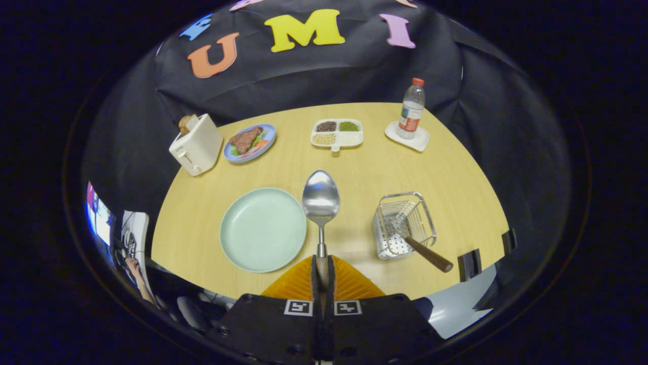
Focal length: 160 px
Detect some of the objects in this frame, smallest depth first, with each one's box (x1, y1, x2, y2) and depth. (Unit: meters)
metal wire basket: [373, 192, 436, 260], 0.285 m
light green plate: [220, 188, 306, 273], 0.315 m
clear plastic bottle: [396, 78, 425, 139], 0.351 m
white toaster: [169, 114, 223, 176], 0.376 m
white divided tray: [310, 119, 363, 152], 0.467 m
brown meat: [229, 127, 263, 154], 0.491 m
blue oval plate: [223, 124, 276, 163], 0.540 m

